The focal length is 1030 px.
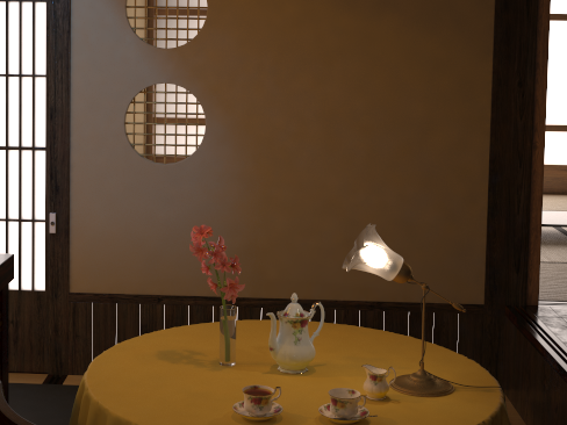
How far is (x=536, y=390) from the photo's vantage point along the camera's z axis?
4.82 metres

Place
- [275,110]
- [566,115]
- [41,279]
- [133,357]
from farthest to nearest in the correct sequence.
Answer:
1. [566,115]
2. [41,279]
3. [275,110]
4. [133,357]

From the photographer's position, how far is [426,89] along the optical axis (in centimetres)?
524

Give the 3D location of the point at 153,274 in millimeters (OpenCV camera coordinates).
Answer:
(-675, 322, 5370)

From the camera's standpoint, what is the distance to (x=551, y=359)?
457 cm

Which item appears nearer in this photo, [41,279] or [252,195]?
[252,195]

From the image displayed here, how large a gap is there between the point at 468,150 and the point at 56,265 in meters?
2.20

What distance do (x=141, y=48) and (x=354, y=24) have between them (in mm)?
1093

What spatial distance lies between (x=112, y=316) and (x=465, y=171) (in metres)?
1.97

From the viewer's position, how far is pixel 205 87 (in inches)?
205

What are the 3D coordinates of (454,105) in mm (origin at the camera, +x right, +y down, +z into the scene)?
(863, -546, 5257)

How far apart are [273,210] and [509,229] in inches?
47.1

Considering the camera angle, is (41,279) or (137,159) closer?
(137,159)

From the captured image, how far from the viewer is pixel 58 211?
5.30m

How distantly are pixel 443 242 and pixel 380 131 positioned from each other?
65cm

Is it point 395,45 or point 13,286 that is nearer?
point 395,45

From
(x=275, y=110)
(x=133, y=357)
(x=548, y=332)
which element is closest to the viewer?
(x=133, y=357)

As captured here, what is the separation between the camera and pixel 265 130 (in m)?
5.26

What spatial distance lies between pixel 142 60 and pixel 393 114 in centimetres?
131

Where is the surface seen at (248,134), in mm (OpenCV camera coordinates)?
(-182, -402, 5263)

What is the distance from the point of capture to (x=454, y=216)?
5348 millimetres

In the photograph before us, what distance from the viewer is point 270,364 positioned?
346 centimetres

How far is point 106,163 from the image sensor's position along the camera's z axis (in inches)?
208
